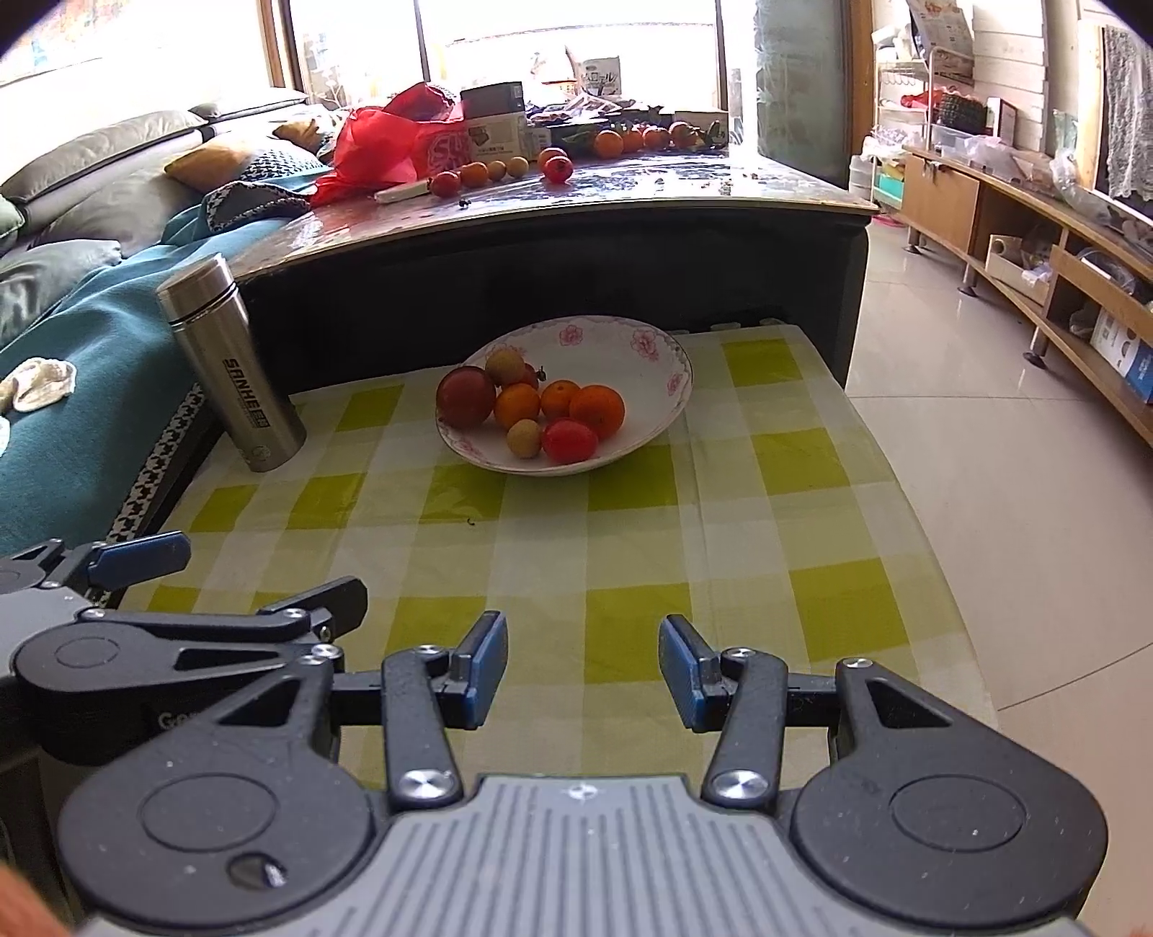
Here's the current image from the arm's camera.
Q: Which vertical edge of the frame is the closest one to the red bag seen at column 388, row 151, left or right?
A: left
Q: Making a two-panel strip of the red tomato seen at column 569, row 439 and the steel flask arranged as they are in the photo, which panel goes on the left, the red tomato seen at column 569, row 439 or the steel flask?
A: the steel flask
Q: Which thirds line would the steel flask have to cross the centre of the frame to reach: left or right?
A: right
